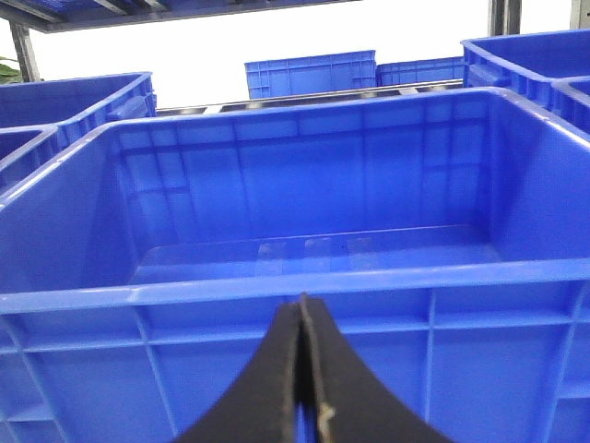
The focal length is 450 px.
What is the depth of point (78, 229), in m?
0.410
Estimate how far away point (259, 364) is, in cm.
8.4
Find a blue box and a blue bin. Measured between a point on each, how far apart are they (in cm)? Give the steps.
Blue box: pixel (449, 68), depth ~ 167.5 cm
Blue bin: pixel (351, 69), depth ~ 141.8 cm
Difference across the image ~ 39.8 cm
Depth difference = 167.5 - 141.8 = 25.7 cm
Distance = sqrt(difference across the image**2 + depth difference**2) = sqrt(39.8**2 + 25.7**2) = 47.4 cm
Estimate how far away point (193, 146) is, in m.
0.495
